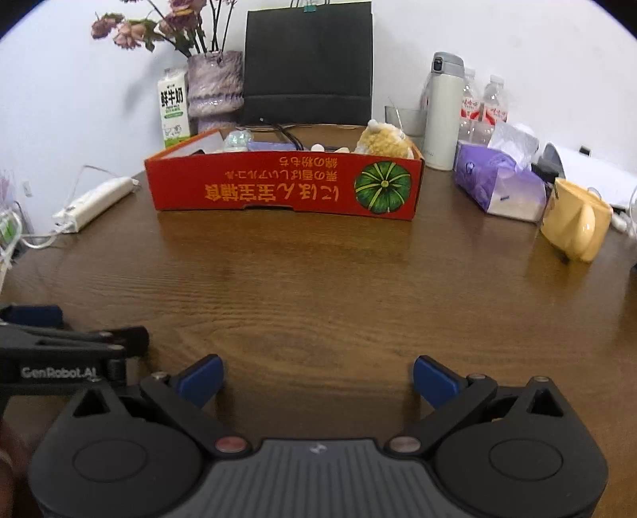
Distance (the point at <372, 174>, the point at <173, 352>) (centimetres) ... 23.7
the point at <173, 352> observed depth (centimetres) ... 16.8
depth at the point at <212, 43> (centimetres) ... 41.8
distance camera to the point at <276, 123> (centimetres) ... 52.2
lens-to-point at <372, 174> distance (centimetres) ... 27.8
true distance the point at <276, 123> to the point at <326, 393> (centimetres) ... 53.9
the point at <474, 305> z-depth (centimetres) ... 20.3
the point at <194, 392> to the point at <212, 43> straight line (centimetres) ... 64.0
